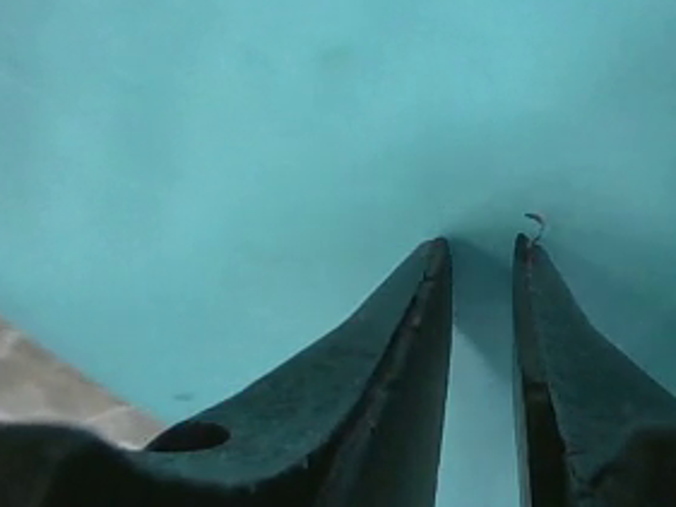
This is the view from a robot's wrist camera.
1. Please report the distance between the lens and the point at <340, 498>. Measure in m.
0.069
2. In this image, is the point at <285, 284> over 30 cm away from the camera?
No
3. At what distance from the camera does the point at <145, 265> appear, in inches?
7.3
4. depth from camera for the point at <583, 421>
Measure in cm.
7.8
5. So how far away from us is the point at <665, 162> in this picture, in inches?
5.5
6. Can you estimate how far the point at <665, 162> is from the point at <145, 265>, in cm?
9.8
